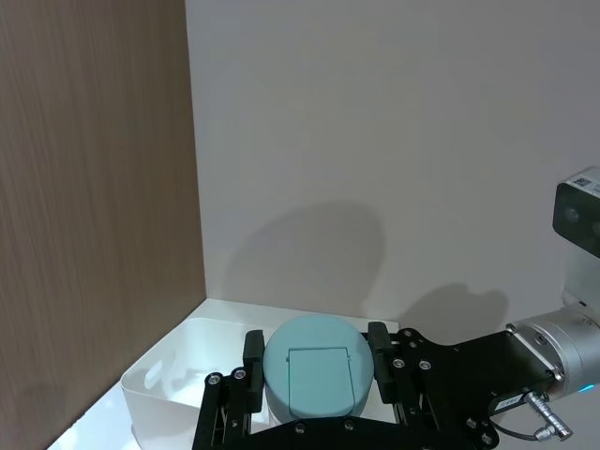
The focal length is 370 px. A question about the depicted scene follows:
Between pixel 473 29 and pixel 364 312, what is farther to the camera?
pixel 364 312

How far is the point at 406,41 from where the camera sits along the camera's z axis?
69.3 centimetres

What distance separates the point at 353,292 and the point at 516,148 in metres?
0.450

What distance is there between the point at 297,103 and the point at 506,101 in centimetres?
40.2

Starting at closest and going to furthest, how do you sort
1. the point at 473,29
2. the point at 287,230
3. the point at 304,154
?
the point at 473,29
the point at 304,154
the point at 287,230

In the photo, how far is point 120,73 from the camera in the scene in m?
0.619

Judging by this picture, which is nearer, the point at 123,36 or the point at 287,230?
the point at 123,36

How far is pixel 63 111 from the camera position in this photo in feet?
1.702

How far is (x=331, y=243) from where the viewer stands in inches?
33.21

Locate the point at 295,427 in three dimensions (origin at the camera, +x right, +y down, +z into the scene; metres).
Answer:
(-0.002, 0.076, 0.135)

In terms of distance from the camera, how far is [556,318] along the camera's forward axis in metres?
0.264

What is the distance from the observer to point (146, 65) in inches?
26.65

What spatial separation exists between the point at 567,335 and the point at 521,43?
0.602 m

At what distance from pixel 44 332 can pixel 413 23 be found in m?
0.790

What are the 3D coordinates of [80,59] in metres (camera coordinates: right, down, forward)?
(-0.326, -0.236, 0.540)

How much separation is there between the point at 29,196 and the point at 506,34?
802mm

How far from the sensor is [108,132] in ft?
1.980

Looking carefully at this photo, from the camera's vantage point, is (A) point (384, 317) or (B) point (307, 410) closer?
(B) point (307, 410)

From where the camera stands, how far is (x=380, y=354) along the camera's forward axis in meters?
0.162

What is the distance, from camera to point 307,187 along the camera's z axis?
0.820 m

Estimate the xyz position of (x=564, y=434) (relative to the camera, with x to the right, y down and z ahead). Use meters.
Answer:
(0.155, 0.126, 0.216)

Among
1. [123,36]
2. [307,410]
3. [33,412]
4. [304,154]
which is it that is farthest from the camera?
[304,154]

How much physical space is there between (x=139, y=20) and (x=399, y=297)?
30.00 inches
